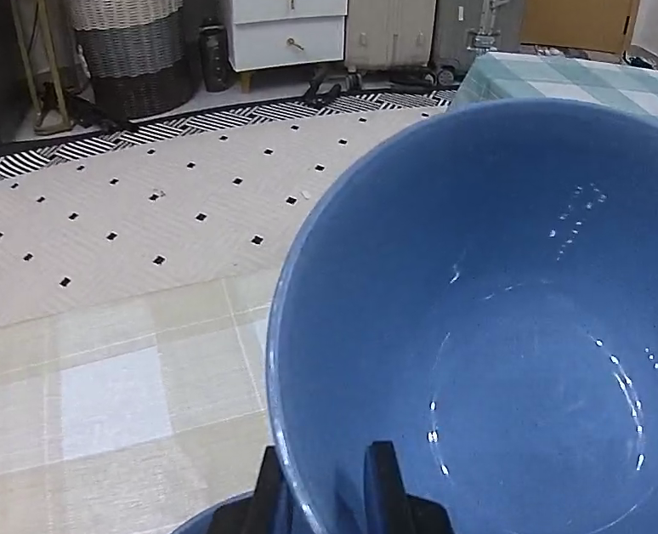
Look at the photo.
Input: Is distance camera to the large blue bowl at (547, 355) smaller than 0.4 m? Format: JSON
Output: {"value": true}
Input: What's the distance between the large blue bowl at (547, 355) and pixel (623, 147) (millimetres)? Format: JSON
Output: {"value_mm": 79}
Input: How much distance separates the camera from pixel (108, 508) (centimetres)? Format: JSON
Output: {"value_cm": 26.4}
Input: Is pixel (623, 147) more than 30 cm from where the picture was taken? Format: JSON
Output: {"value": false}
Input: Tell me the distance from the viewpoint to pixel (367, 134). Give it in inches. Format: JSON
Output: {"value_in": 54.0}
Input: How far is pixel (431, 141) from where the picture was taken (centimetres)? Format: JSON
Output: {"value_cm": 15.6}
